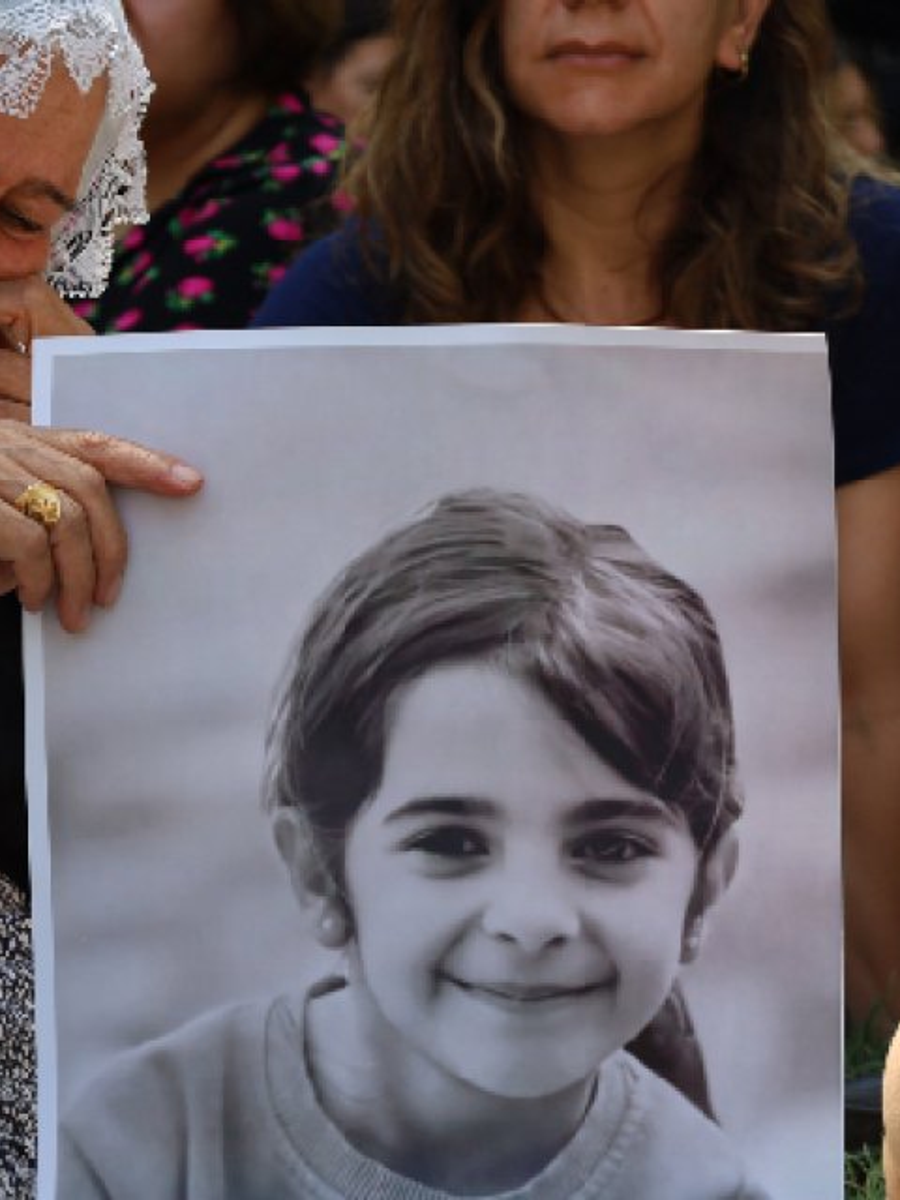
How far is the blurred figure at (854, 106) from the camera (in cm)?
412.5
